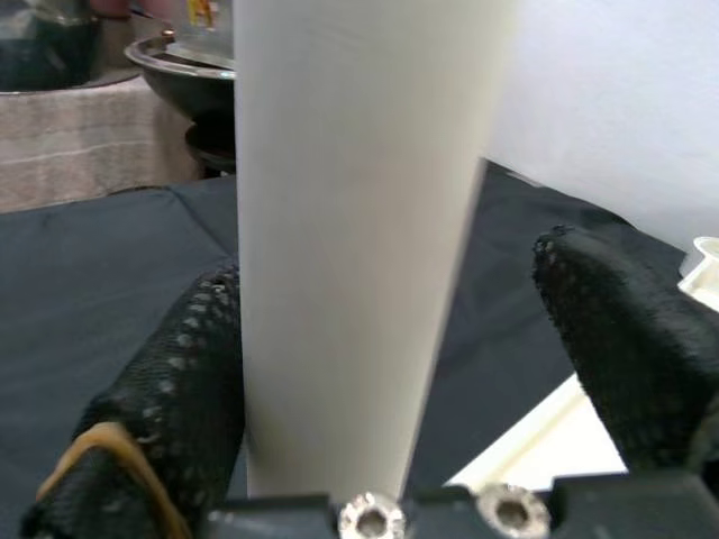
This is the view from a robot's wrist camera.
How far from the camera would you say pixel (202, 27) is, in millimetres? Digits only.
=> 694
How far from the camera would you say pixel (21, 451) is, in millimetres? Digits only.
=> 215
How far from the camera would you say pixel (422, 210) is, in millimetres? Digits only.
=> 64
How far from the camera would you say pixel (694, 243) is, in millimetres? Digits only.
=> 484
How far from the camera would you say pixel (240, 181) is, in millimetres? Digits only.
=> 66
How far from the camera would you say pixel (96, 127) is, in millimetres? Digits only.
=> 871
